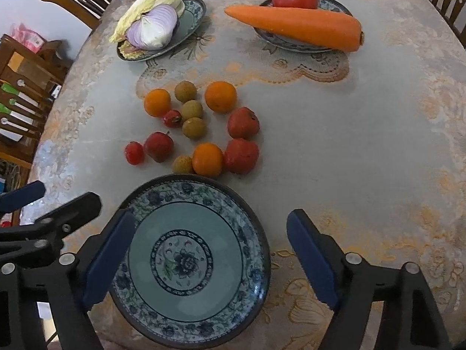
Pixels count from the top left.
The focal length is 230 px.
**Question:** In the frame, is the red fruit at (240, 158) to the right or to the left of the carrot?
**Answer:** left

**Question:** Based on the photo, is the red fruit at (240, 158) narrow enough to grip with fingers that open to 6.4 cm? True or false?
**Answer:** true

**Question:** To get to the blue-patterned plate at (190, 284), must the carrot move right or left in the picture?
**Answer:** left

**Question:** Compared with the blue-patterned plate at (190, 284), is the red fruit at (240, 158) down or up in the picture?
**Answer:** up

**Question:** Moving the carrot toward the blue-patterned plate at (190, 284): up or down, as seen in the picture?
**Answer:** down

